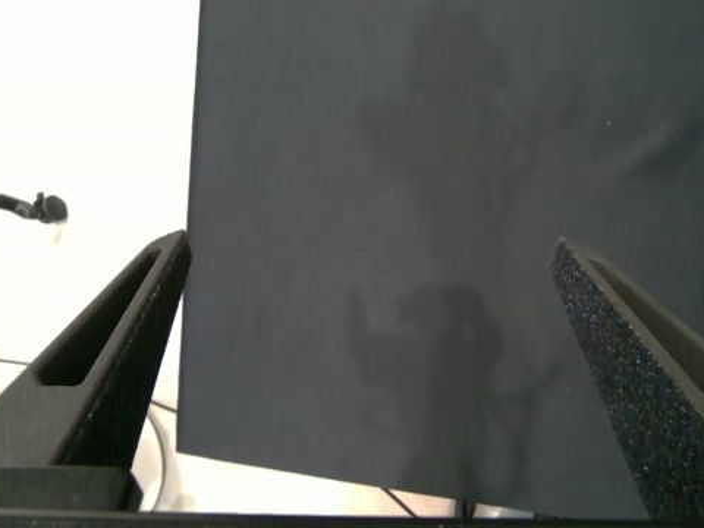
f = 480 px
* **distance camera to the spot at pixel (687, 38):** 15.4 inches
* **distance camera to the spot at pixel (417, 104):** 16.8 inches
* **distance camera to the spot at pixel (681, 371):** 3.3 inches
* **distance camera to the spot at pixel (153, 282):** 3.9 inches
* **distance camera to the spot at pixel (250, 27):** 18.0 inches
* **distance camera to the spot at pixel (12, 396):** 2.9 inches
* **depth at the spot at pixel (584, 418):** 15.9 inches
